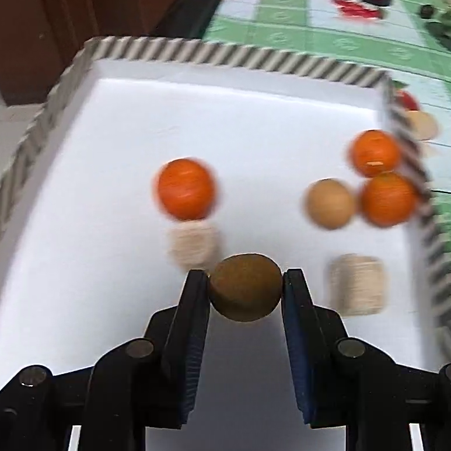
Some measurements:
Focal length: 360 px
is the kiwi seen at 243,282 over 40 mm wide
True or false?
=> false
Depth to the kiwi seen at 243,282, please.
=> roughly 109 mm
